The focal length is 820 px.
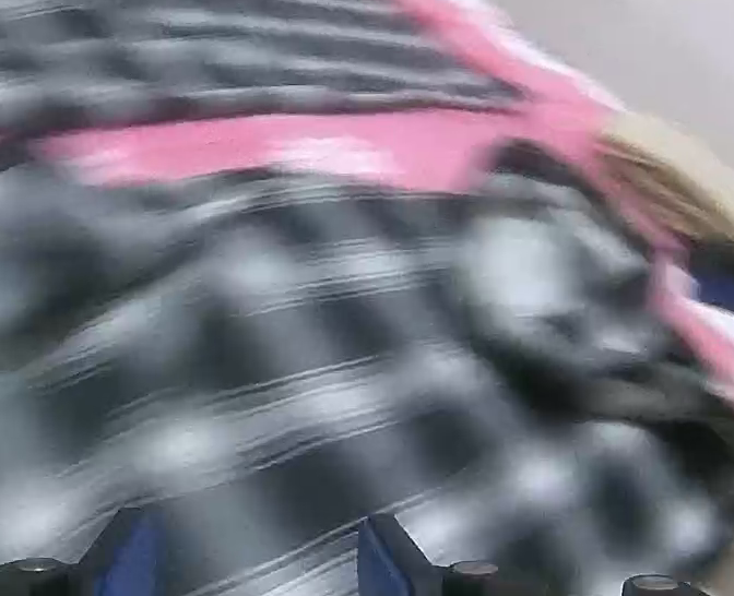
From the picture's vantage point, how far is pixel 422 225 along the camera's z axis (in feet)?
1.11

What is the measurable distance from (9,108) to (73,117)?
0.03 meters

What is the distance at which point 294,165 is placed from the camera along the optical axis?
0.34m

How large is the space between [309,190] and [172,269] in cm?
9.1

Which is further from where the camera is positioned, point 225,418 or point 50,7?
point 50,7

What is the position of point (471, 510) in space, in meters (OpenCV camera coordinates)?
(0.032, 0.062, 0.236)

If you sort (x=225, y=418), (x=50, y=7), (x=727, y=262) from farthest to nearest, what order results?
(x=50, y=7) → (x=727, y=262) → (x=225, y=418)

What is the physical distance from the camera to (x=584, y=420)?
0.943 ft

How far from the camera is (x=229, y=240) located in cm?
26.8

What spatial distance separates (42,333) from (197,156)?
13.1 cm

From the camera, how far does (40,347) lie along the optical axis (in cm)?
19.1

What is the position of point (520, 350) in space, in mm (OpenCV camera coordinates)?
(56, 19, 293)

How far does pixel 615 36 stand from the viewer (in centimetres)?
148.0

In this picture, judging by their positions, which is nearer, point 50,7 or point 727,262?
point 727,262

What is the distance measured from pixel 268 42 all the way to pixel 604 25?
1.24 m

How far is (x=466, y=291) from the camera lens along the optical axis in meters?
0.32

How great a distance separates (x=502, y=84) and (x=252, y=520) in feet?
1.61

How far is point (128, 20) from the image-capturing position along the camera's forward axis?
36.9cm

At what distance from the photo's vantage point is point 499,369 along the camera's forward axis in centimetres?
29.2

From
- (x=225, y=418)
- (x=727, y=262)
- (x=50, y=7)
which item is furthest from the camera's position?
(x=50, y=7)

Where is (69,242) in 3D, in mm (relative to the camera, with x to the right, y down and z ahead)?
(-84, -16, 221)
